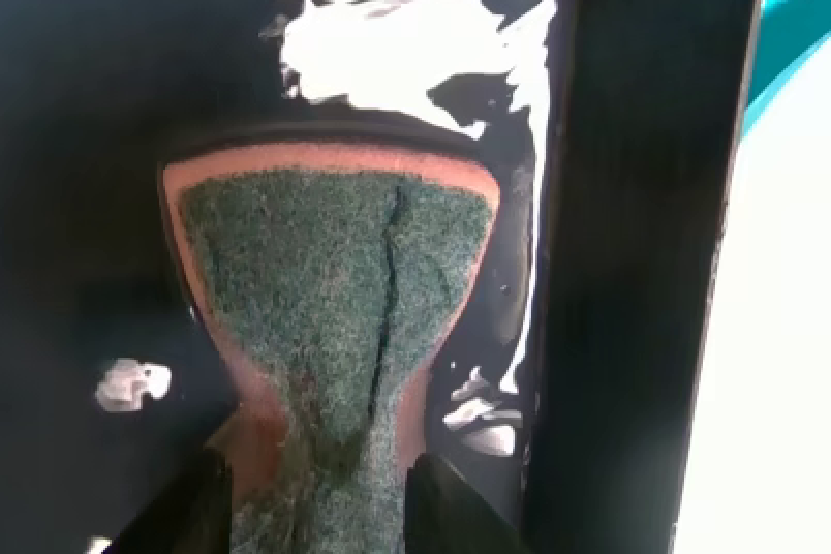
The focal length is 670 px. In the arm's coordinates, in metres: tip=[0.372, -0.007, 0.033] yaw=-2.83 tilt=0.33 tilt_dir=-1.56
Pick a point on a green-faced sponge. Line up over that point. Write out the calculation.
Green-faced sponge: pixel (329, 309)
Spot straight below the gripper: (315, 483)
Error right in the picture: about 0.001 m
Error up in the picture: about 0.026 m
Picture right, in the arm's axes = (cos(yaw), sin(yaw)) = (cos(-2.83), sin(-2.83)) = (-0.952, -0.307)
Picture up, in the arm's axes = (-sin(yaw), cos(yaw)) = (0.307, -0.952)
Move = error right * picture right + error up * picture up = 0.001 * (-0.952, -0.307) + 0.026 * (0.307, -0.952) = (0.007, -0.025) m
Goal = tip + move = (0.372, -0.007) + (0.007, -0.025) = (0.379, -0.032) m
Length of the move = sqrt(0.007^2 + (-0.025)^2) = 0.026 m
Lined up before moving (within 0.02 m)? 0.026 >= 0.02, so no
